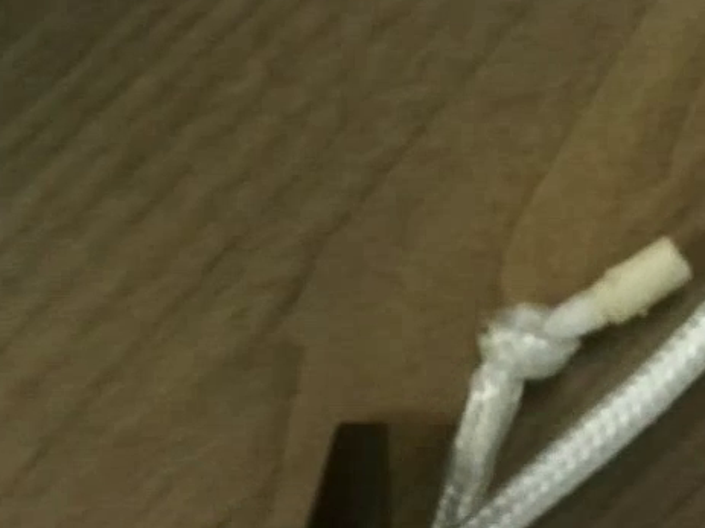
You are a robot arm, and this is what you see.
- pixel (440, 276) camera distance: 157mm.
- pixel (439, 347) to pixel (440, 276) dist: 10mm.
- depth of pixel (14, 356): 164mm.
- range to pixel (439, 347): 158mm.
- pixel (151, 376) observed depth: 162mm.
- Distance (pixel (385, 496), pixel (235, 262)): 39mm.
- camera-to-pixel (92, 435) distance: 164mm.
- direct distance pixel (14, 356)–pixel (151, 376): 19mm.
